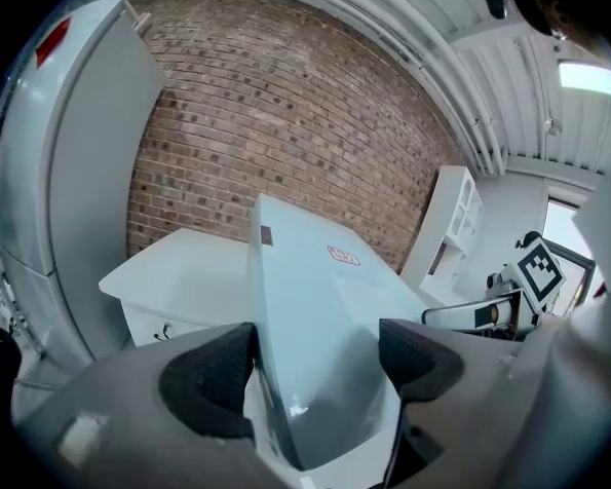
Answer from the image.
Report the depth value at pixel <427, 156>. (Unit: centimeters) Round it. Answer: 108 cm
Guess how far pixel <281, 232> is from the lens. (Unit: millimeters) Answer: 133 mm
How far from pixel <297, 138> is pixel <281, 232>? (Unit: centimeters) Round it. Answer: 86 cm
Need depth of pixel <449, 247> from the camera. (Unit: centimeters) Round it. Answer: 145 cm
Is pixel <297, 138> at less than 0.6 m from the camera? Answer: no
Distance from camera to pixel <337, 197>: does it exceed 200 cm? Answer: no
